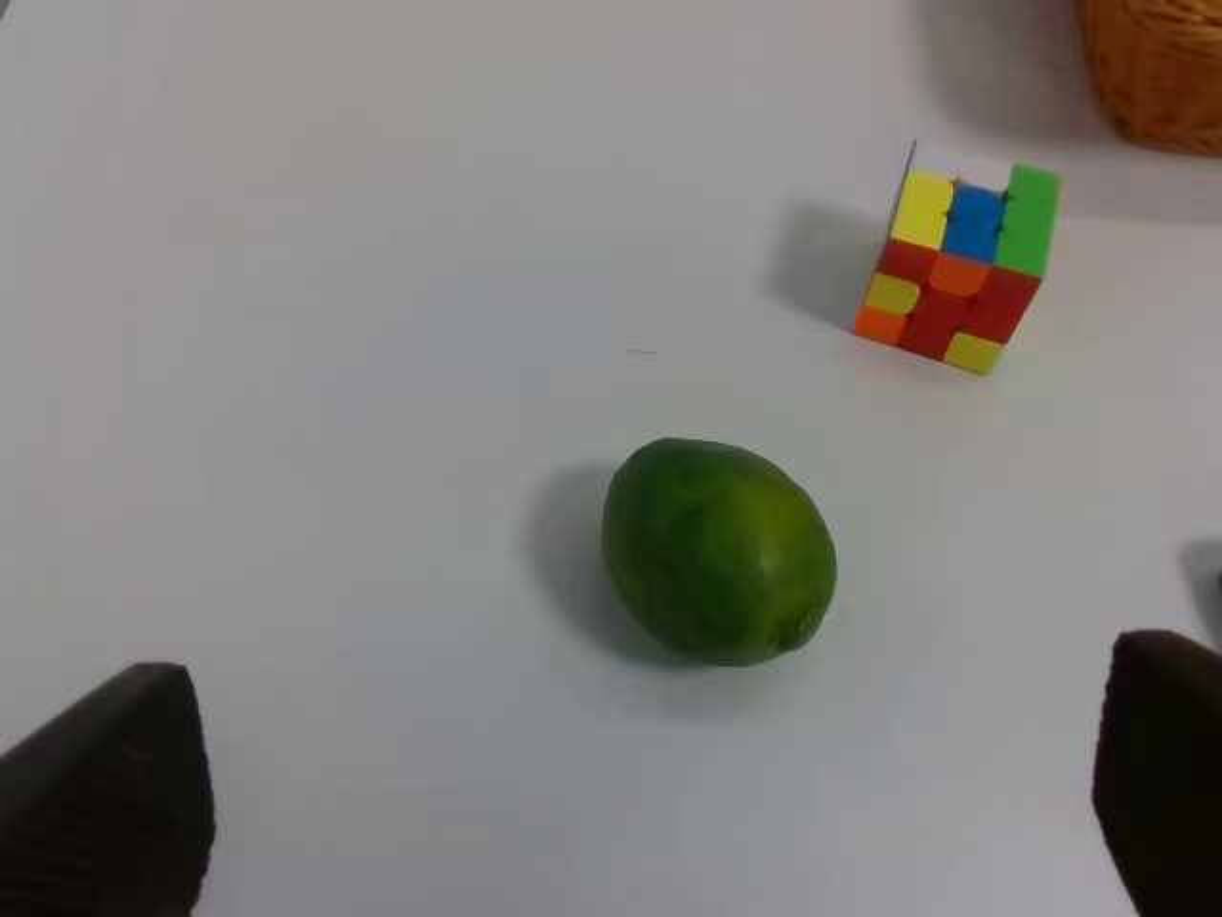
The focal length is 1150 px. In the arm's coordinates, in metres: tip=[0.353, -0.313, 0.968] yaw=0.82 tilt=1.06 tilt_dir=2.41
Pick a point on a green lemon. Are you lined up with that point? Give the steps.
Green lemon: pixel (720, 551)
Where the gripper would land if it went straight down: below the image
Offset right in the image ≈ 0.019 m
Offset up in the image ≈ 0.103 m
Image right, in the arm's axes = (cos(yaw), sin(yaw)) = (cos(0.82), sin(0.82)) = (0.682, 0.731)
Image up, in the arm's axes = (-sin(yaw), cos(yaw)) = (-0.731, 0.682)
Move = offset right × image right + offset up × image up = 0.019 × (0.682, 0.731) + 0.103 × (-0.731, 0.682) = (-0.062, 0.084) m
New position = tip + move = (0.353, -0.313) + (-0.062, 0.084) = (0.291, -0.229) m
Distance to move = √((-0.062)² + 0.084²) = 0.104 m
Lined up (within 0.02 m)? 0.104 ≥ 0.02, so no
